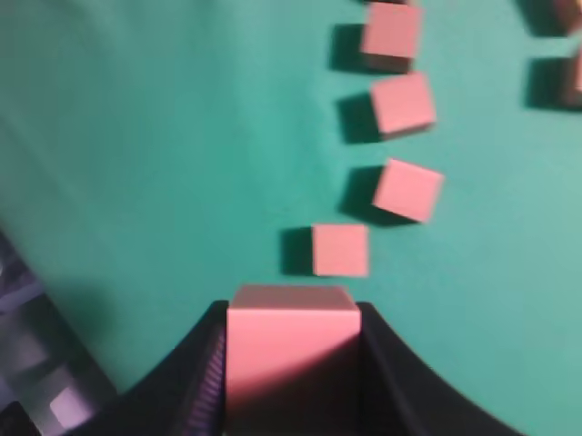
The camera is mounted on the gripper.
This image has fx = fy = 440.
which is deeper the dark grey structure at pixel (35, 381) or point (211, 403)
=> The dark grey structure at pixel (35, 381).
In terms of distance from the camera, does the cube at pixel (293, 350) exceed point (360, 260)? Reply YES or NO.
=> NO.
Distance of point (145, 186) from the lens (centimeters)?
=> 31.4 cm.
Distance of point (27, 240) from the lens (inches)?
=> 13.0 in.
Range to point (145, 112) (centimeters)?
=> 31.5 cm.
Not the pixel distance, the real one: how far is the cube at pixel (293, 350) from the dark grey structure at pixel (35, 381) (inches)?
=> 12.5 in.
